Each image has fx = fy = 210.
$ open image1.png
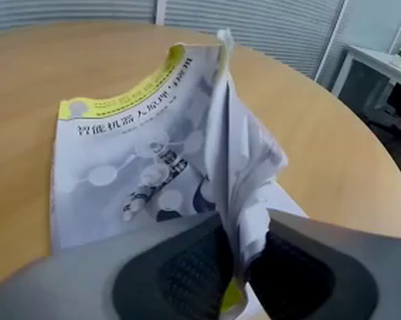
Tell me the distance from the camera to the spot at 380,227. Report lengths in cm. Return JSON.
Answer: {"result_cm": 18.2}
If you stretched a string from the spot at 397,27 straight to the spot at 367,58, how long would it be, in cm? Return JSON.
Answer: {"result_cm": 92.7}
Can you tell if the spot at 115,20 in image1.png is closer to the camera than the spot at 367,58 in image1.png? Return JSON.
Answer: {"result": true}
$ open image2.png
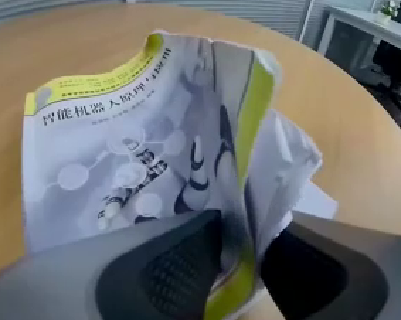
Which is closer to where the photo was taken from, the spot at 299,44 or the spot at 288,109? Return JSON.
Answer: {"result": "spot at 288,109"}
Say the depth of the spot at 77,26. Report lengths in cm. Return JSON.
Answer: {"result_cm": 39.5}
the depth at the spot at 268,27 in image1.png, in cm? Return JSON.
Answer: {"result_cm": 88.7}
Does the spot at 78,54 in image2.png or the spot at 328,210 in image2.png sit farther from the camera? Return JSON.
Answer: {"result": "spot at 78,54 in image2.png"}
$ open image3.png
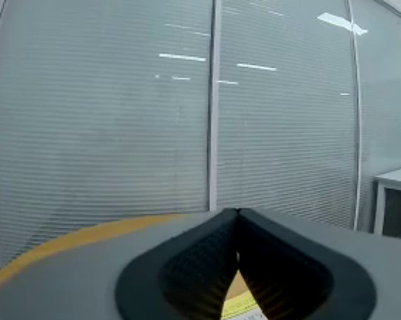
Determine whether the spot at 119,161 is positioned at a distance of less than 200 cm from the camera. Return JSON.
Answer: {"result": true}
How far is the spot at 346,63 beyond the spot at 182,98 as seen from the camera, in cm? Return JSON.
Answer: {"result_cm": 22.4}
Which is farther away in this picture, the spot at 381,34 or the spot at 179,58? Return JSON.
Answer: {"result": "spot at 381,34"}
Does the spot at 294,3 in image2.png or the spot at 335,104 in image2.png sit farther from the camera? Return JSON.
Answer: {"result": "spot at 294,3 in image2.png"}
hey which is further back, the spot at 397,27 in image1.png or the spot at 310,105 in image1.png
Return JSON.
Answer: {"result": "spot at 397,27 in image1.png"}
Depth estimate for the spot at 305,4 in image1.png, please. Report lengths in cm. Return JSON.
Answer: {"result_cm": 84.1}
